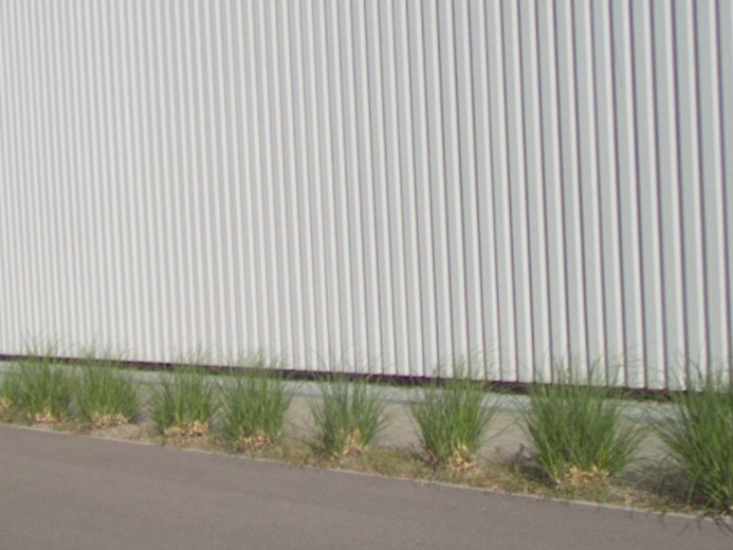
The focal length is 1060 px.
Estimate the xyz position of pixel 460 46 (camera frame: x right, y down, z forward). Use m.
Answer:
(0.74, -1.83, 8.87)

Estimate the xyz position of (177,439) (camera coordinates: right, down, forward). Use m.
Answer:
(-1.39, 1.17, 7.59)

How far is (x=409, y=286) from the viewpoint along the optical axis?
30.6 feet

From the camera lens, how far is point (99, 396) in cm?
824

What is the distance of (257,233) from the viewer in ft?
33.9

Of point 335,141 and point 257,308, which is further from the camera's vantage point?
point 257,308

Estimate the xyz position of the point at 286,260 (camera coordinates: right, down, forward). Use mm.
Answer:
(-786, -136, 10138)

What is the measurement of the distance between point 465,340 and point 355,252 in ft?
4.37

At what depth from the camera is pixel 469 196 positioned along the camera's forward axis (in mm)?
8887

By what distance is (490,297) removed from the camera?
29.0ft

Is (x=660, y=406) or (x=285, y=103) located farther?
(x=285, y=103)

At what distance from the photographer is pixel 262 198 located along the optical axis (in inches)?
406

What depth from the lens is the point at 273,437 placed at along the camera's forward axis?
704 cm

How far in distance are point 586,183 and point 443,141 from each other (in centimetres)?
129

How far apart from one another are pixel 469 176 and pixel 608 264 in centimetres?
136

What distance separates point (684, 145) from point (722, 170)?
1.08ft

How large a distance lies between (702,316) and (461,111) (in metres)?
2.49

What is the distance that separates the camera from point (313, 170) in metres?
9.88

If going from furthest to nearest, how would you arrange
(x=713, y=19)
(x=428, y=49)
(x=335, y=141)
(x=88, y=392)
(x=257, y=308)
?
(x=257, y=308) → (x=335, y=141) → (x=428, y=49) → (x=88, y=392) → (x=713, y=19)

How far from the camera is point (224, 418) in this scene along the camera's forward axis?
789 cm

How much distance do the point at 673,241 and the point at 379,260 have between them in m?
2.58

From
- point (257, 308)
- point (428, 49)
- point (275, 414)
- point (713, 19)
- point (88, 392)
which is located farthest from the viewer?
point (257, 308)

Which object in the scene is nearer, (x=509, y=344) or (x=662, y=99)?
(x=662, y=99)
